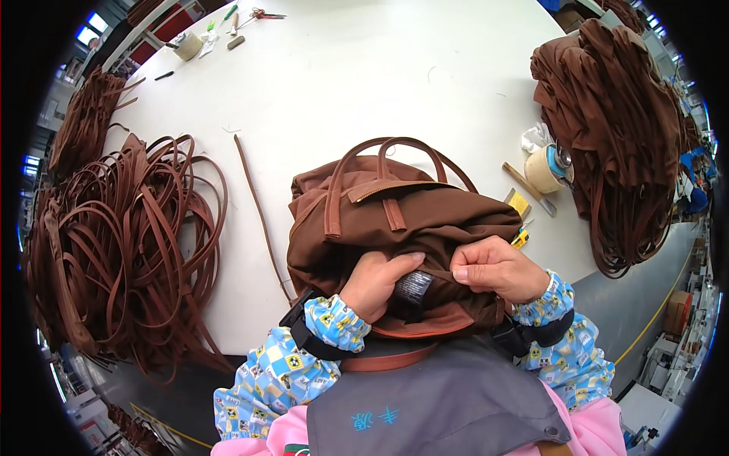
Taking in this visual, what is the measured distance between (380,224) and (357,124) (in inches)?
11.40

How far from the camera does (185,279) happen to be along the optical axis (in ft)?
1.132

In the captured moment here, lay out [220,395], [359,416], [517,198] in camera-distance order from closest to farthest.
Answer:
[359,416]
[220,395]
[517,198]

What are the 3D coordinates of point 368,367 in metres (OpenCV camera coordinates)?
(-0.004, 0.148, 0.228)

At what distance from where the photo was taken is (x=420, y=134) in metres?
0.421

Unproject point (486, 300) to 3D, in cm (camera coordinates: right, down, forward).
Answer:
(12.2, 7.1, 21.9)

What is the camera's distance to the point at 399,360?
0.230 meters

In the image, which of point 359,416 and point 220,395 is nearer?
point 359,416

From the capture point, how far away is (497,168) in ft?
1.348

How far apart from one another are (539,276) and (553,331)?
3.03 inches

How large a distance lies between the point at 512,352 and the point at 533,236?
0.906ft

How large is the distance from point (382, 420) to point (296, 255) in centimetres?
19.2

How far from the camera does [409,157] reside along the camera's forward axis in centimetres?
42.0

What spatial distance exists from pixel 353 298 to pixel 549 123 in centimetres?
58.0

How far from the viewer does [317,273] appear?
11.31 inches

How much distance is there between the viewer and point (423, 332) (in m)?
0.227

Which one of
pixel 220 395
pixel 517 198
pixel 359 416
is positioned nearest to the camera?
pixel 359 416

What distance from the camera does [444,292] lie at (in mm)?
229

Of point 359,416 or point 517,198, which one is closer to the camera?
point 359,416

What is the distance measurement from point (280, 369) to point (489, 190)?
43.9cm

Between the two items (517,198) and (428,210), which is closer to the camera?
(428,210)

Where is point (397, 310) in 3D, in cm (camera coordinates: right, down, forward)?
(3.0, 9.0, 26.2)

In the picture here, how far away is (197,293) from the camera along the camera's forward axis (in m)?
0.371
